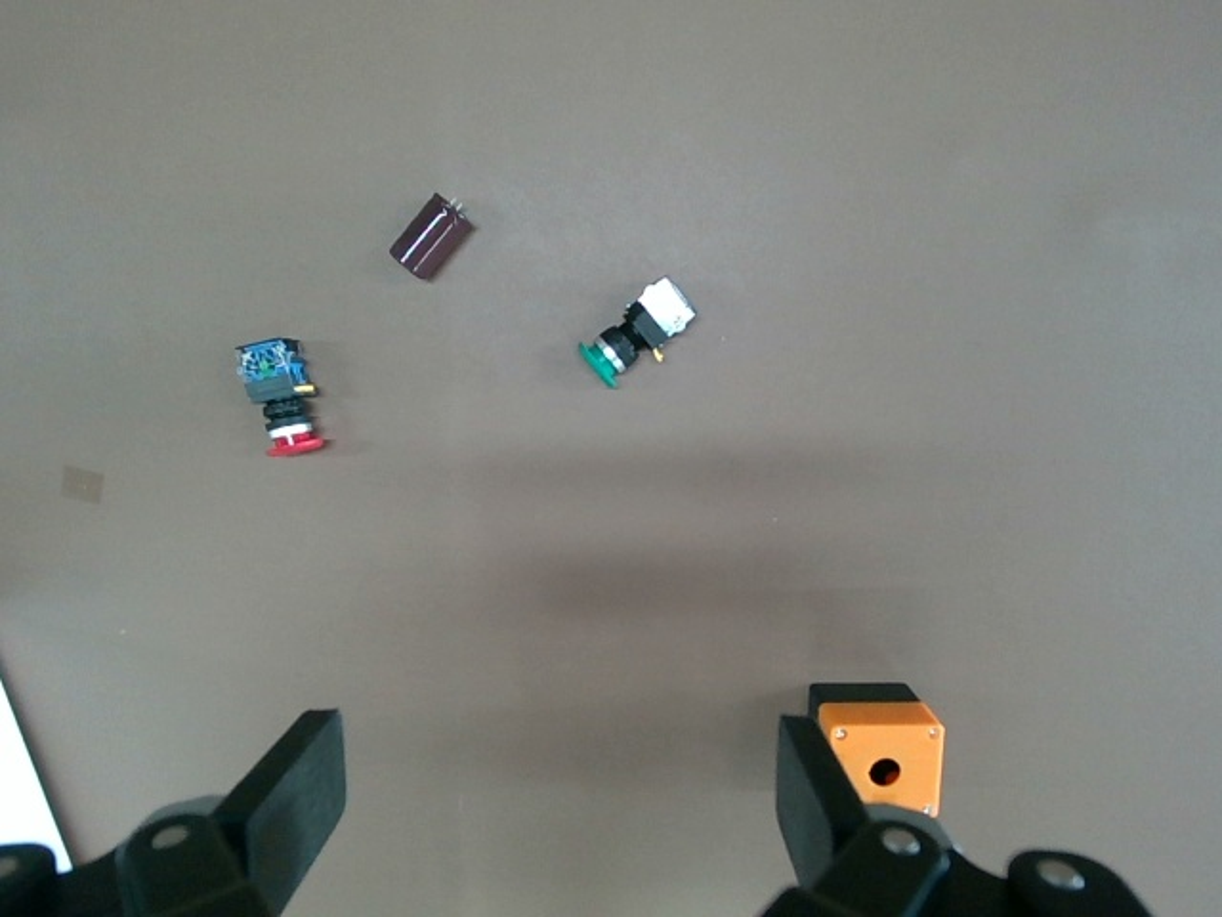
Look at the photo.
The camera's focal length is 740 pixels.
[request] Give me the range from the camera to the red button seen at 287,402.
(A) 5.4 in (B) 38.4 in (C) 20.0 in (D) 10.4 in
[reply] (C) 20.0 in
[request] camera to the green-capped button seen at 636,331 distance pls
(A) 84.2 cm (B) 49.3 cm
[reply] (B) 49.3 cm
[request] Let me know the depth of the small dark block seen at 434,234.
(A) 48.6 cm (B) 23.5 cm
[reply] (A) 48.6 cm
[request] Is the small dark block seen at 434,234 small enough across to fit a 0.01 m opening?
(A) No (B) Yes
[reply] (A) No
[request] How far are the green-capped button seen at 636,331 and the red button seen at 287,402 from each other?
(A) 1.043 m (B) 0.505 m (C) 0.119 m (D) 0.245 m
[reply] (D) 0.245 m
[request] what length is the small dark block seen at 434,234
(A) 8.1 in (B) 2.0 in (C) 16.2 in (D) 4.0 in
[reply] (B) 2.0 in
